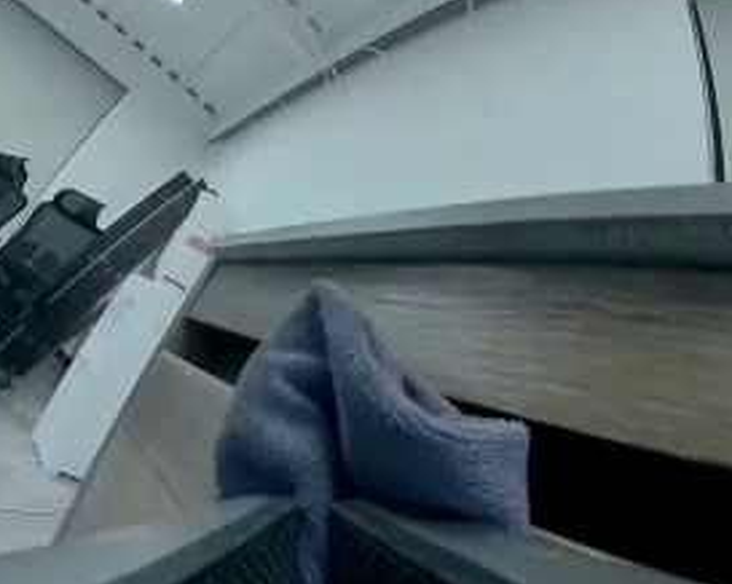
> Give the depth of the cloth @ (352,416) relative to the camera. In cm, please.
10.4 centimeters
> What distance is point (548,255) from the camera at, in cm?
12.2 centimeters
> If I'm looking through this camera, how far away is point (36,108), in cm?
262.7 centimeters
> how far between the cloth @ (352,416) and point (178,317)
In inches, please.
8.9 inches
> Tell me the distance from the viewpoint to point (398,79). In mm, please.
1772 millimeters
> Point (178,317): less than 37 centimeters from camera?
yes
